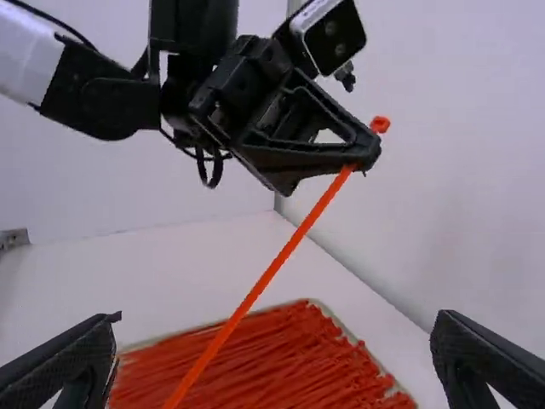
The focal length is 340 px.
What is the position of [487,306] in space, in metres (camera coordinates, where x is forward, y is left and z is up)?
(0.495, -0.320, -0.146)

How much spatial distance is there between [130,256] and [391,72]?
64.1 cm

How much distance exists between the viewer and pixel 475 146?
0.490 m

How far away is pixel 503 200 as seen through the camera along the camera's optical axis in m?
0.463

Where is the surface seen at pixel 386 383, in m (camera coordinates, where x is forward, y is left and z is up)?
(0.448, -0.152, -0.237)

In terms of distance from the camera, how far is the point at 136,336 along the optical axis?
511 mm

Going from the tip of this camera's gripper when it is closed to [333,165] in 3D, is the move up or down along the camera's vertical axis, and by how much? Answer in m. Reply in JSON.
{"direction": "up", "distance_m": 0.059}

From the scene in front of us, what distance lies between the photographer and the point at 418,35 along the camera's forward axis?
552 mm

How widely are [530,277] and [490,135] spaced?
201 mm

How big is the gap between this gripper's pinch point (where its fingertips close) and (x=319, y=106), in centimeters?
14.3

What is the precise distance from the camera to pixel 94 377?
85 millimetres

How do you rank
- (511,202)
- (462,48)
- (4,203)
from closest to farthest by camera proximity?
(511,202) → (462,48) → (4,203)

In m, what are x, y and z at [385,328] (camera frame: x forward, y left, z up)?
(0.568, -0.191, -0.205)

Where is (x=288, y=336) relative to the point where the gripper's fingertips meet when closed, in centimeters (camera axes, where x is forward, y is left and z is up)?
(41.8, -2.2, -16.3)

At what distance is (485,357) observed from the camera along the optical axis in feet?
0.235

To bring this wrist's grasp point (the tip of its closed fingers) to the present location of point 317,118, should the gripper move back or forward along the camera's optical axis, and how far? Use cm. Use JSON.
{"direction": "forward", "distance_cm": 12.1}

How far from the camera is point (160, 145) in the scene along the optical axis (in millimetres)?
793

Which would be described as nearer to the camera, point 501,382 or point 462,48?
point 501,382

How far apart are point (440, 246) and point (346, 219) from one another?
0.237 meters

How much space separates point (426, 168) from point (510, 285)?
8.54 inches

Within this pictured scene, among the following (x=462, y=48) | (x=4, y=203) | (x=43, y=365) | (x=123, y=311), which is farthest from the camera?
(x=4, y=203)

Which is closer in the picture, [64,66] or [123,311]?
[64,66]

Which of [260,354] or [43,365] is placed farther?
[260,354]

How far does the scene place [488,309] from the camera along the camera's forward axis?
0.494m

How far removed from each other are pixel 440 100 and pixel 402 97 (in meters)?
0.077

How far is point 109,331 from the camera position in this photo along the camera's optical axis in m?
0.094

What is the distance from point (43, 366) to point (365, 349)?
511 millimetres
